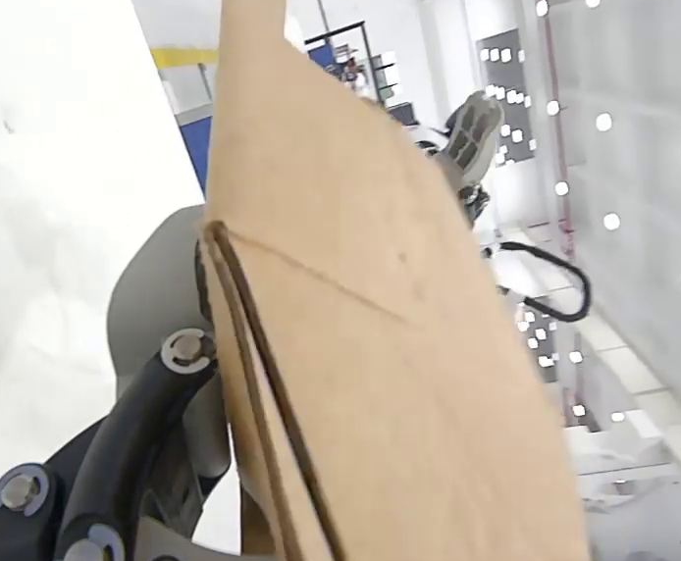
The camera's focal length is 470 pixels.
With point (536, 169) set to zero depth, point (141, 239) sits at -9.066 metres.
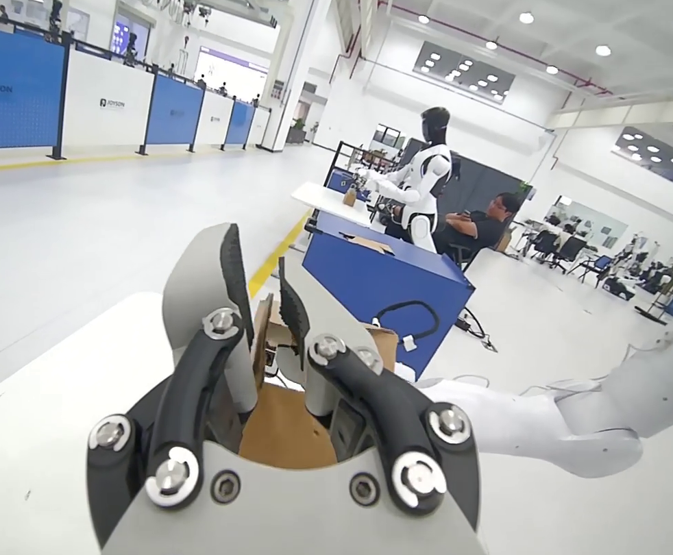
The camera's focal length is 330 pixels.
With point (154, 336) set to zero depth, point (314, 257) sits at 0.604 metres.
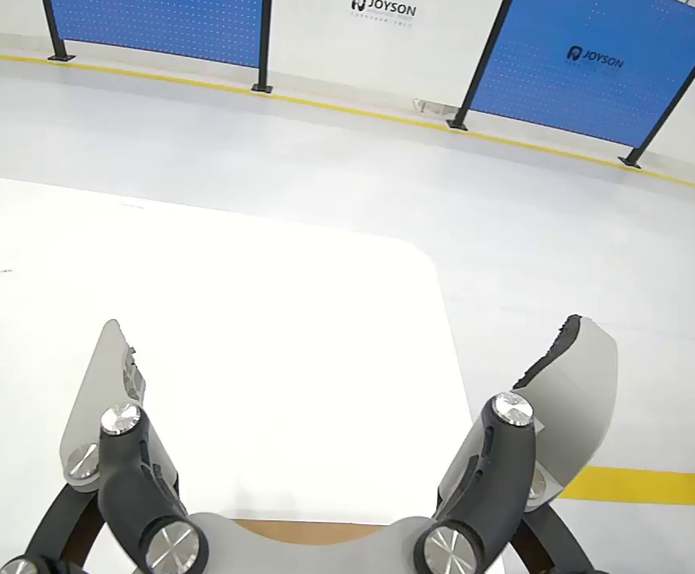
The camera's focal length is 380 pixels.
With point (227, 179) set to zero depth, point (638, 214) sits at 0.589 metres.
